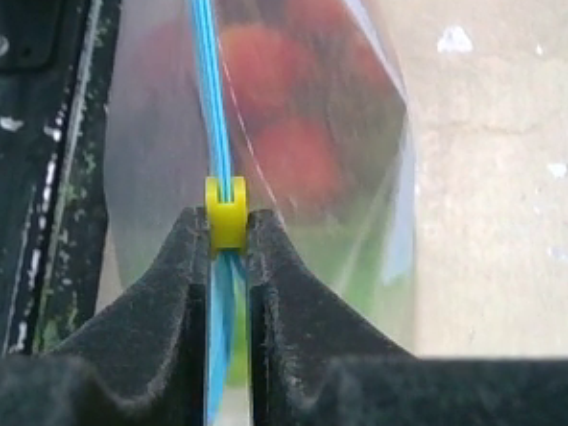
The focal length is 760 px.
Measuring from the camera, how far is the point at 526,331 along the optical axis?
347 millimetres

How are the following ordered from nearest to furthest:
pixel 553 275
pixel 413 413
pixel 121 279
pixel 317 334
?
1. pixel 413 413
2. pixel 317 334
3. pixel 553 275
4. pixel 121 279

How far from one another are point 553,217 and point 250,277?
0.926ft

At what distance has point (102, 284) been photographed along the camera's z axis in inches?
15.33

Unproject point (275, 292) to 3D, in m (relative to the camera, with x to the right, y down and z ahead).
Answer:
(-0.001, 0.010, 0.099)

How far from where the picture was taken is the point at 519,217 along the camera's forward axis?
0.361 m

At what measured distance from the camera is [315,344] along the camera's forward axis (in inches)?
3.28

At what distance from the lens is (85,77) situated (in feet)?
1.431

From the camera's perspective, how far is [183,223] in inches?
5.20

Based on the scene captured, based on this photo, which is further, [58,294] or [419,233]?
[58,294]

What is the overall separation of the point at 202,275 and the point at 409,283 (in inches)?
9.97

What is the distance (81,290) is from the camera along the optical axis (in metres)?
0.404

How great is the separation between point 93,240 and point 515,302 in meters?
0.217

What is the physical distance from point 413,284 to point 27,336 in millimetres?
198

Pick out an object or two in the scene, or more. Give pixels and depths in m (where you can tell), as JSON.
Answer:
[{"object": "zip-top bag", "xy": [350, 133]}, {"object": "yellow slider", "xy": [225, 213], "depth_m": 0.138}]

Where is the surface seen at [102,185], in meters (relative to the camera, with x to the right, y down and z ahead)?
(-0.101, -0.016, 0.414)

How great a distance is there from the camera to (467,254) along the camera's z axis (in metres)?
0.361

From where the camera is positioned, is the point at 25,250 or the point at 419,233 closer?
the point at 419,233
